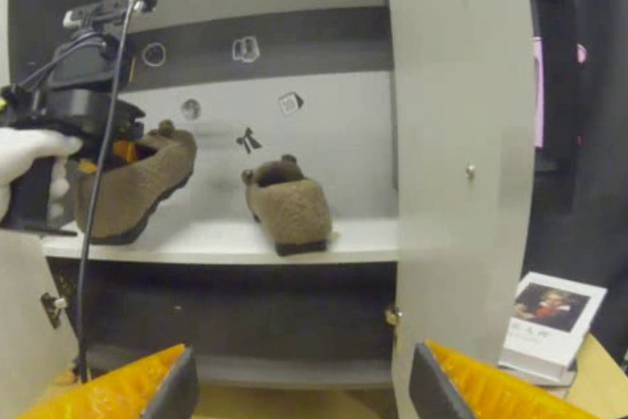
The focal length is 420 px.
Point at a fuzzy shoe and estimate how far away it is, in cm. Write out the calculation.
Pixel: (287, 200)
Endpoints: (256, 219), (323, 195)
Size in pixels = sqrt((323 - 256)^2 + (219 - 195)^2) = 71 px
Actual size ≈ 7.5 cm
Distance = focal length * actual size / size in pixels = 420 * 7.5 / 71 = 44.4 cm
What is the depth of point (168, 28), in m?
0.656
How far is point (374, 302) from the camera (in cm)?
63.3
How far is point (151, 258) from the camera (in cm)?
46.3
